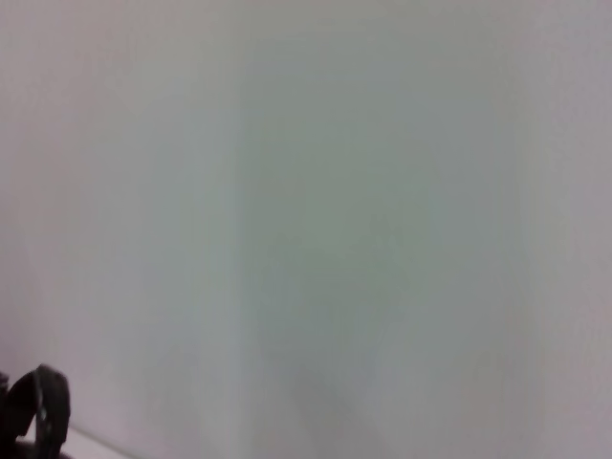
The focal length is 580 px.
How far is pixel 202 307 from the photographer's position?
548 mm

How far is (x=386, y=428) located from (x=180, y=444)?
0.890 ft

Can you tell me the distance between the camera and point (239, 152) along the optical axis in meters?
0.481

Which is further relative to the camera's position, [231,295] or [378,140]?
[231,295]

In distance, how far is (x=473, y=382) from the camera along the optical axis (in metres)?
0.376

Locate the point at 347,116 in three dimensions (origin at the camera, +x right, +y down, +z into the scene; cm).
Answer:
(2.5, -8.0, 40.5)

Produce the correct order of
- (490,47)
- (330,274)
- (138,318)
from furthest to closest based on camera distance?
1. (138,318)
2. (330,274)
3. (490,47)

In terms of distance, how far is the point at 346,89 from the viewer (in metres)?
0.401

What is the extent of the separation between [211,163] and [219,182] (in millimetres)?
18

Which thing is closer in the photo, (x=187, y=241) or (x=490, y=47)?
(x=490, y=47)

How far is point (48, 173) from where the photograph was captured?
0.704 meters

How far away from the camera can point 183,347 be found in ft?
1.895

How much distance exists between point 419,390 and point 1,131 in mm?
653

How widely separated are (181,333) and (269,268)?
0.151 metres

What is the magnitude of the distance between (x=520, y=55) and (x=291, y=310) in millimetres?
257

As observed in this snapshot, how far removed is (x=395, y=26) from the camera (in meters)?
0.369

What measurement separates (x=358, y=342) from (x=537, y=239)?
0.514ft

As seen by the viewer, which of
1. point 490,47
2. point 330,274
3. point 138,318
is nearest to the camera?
point 490,47

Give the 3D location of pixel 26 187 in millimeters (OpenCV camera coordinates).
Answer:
(-366, -55, 747)

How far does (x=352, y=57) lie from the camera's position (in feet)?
1.290

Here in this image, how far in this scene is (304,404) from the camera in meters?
0.478

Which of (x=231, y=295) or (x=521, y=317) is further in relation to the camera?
(x=231, y=295)

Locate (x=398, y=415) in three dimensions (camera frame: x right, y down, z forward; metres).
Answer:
(0.062, 0.133, 0.418)
